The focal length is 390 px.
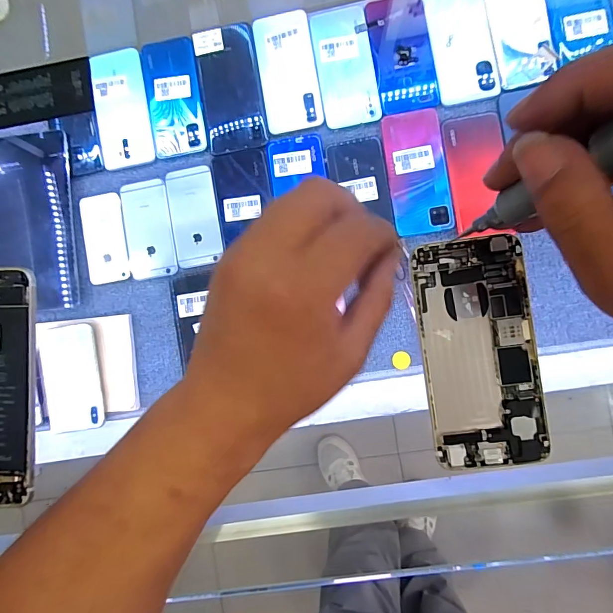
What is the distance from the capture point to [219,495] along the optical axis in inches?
7.95

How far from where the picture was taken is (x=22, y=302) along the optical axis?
0.26 metres

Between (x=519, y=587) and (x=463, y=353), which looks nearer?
(x=463, y=353)

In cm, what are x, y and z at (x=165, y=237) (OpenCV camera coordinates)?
(-19.4, -9.5, 54.0)

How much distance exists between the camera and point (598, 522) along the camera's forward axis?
3.487 feet

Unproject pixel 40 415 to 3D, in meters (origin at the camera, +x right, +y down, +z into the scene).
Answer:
(-0.359, 0.147, 0.529)

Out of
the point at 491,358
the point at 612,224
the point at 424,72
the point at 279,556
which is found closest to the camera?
the point at 612,224

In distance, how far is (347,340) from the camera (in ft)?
0.60

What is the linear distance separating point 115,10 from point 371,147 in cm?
40.2

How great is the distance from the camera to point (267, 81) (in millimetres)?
528

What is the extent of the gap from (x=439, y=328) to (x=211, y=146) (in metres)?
0.43

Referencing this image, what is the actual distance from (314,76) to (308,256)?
1.505ft

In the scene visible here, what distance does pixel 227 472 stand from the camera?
19.6cm

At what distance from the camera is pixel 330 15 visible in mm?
520

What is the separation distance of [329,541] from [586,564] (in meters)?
0.73

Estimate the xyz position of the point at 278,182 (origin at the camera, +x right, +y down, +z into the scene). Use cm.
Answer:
(-3.7, -16.6, 52.5)

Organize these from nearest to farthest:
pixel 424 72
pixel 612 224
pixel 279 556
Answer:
1. pixel 612 224
2. pixel 424 72
3. pixel 279 556

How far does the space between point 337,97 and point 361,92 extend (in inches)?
1.29

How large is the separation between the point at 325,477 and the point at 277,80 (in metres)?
0.97

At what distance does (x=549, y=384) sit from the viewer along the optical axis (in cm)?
52.5

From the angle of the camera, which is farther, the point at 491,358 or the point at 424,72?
the point at 424,72

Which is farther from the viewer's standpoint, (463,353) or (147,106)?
(147,106)

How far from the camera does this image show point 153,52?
1.768 ft
